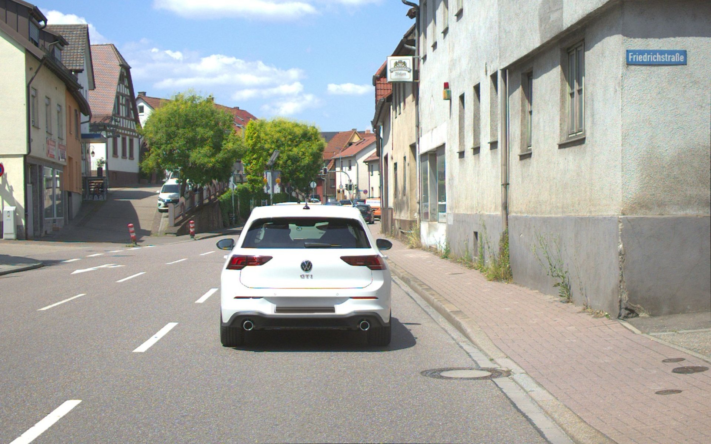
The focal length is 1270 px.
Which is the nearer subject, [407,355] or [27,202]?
[407,355]

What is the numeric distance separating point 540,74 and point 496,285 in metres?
3.48

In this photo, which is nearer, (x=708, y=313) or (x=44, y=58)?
(x=708, y=313)

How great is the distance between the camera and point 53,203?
5224 cm

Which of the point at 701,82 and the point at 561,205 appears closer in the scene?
the point at 701,82

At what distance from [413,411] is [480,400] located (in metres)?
0.80

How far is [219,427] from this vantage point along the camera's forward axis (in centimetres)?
850

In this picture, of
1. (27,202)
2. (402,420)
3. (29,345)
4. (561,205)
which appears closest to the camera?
(402,420)

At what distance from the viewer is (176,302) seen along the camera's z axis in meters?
18.8

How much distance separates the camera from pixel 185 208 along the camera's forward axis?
62097 millimetres

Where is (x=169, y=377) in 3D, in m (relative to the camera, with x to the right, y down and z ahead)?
(-1.57, 1.37, 10.88)

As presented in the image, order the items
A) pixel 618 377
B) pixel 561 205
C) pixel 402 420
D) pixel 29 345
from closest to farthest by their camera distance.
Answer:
pixel 402 420 < pixel 618 377 < pixel 29 345 < pixel 561 205

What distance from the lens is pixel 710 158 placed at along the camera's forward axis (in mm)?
13252

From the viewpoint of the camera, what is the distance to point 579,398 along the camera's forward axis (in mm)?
9598

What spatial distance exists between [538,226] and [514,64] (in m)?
2.98

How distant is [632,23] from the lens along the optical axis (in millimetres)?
13211

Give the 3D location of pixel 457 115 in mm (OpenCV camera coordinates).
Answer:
(2378, -2327, 29016)

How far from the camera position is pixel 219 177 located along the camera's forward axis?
67.3 m

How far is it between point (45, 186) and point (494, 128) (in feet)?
102

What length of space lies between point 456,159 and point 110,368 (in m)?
18.3

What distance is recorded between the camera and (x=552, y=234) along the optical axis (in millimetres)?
16991

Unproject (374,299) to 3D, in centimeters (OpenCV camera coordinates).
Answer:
(20, 78, 1212)

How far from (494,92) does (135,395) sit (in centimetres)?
1463
